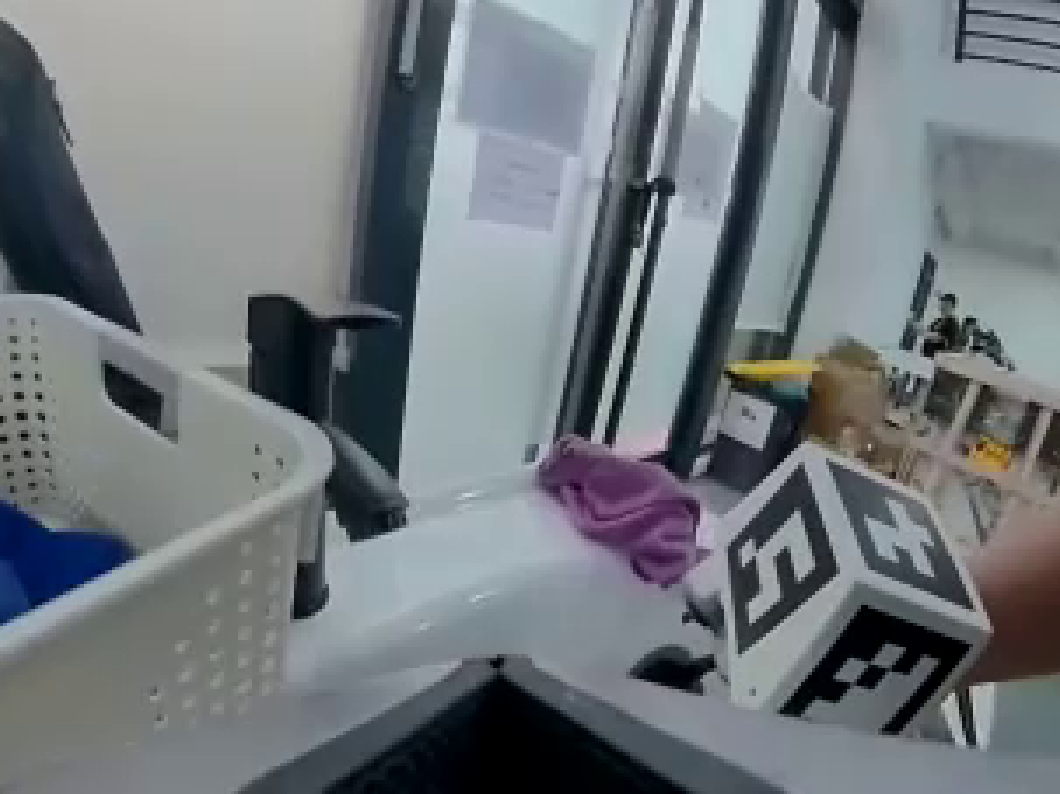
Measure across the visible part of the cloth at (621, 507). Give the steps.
Actual size ≈ 7.3 cm
Endpoints: (595, 541), (654, 467)
Apparent size = sqrt((654 - 595)^2 + (541 - 467)^2) = 95 px
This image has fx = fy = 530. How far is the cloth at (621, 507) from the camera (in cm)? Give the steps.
Distance = focal length * actual size / apparent size = 530 * 7.3 / 95 = 40.7 cm
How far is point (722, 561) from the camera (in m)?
0.194
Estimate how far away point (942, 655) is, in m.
0.120
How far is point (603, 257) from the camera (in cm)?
155.3
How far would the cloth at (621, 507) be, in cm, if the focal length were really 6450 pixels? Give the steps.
Distance = focal length * actual size / apparent size = 6450 * 7.3 / 95 = 495.6 cm
